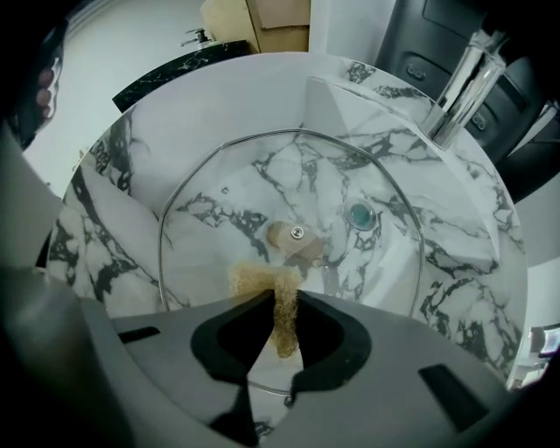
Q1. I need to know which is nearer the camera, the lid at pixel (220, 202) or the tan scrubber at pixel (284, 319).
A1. The tan scrubber.

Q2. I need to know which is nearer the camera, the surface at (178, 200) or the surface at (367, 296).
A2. The surface at (367, 296).

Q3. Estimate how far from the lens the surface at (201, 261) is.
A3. Approx. 16.7 cm.

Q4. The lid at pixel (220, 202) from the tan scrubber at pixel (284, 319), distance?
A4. Approx. 18.5 cm.

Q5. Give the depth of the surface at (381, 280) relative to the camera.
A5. Approx. 15.6 cm.

